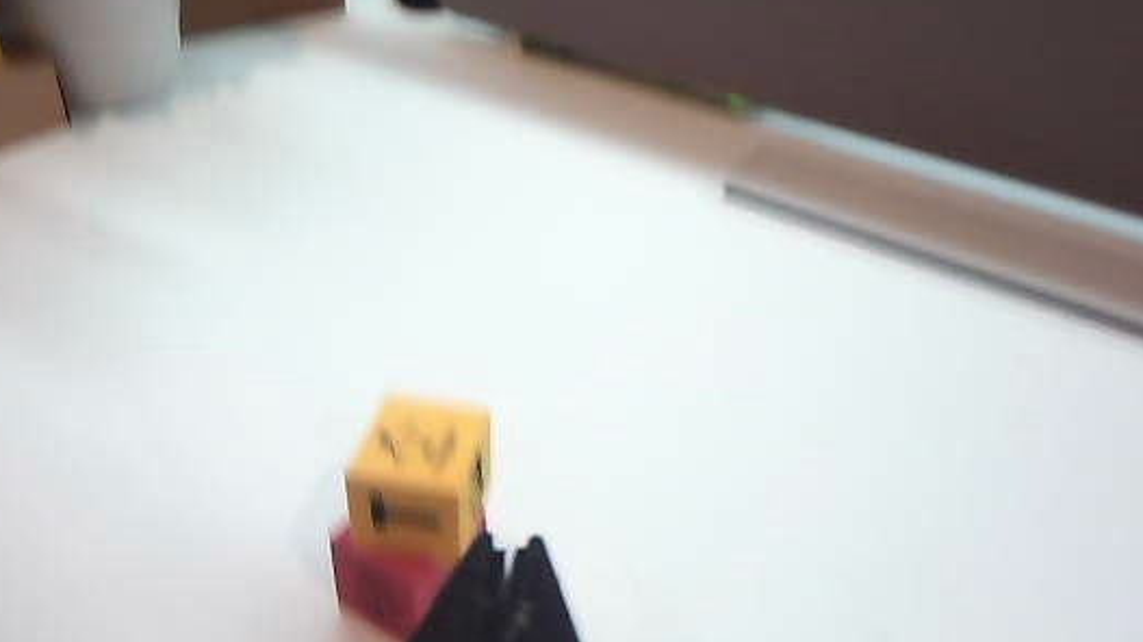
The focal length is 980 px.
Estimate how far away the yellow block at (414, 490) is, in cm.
40.8
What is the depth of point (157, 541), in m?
0.492
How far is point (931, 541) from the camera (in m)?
0.513
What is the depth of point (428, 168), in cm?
81.7
